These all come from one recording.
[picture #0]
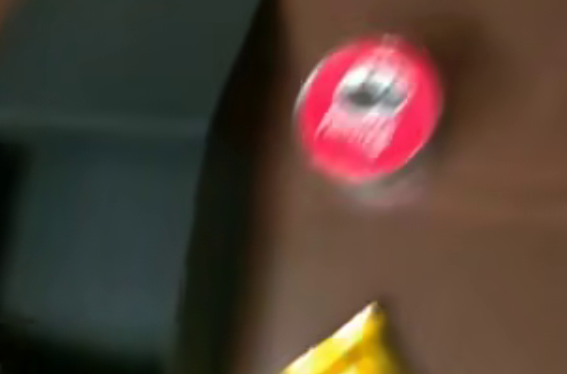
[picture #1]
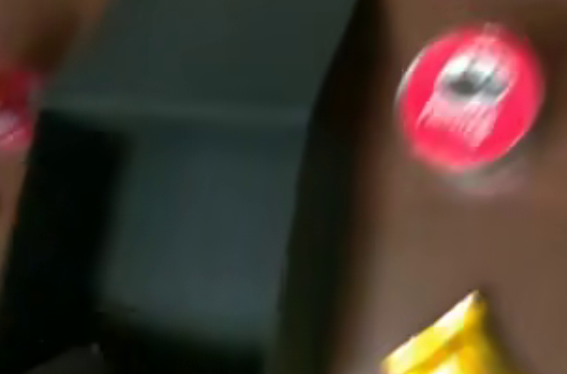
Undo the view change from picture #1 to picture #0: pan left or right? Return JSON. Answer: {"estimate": "left"}
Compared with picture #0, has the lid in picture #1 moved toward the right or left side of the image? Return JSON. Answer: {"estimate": "right"}
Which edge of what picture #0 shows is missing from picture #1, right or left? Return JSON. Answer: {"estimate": "right"}
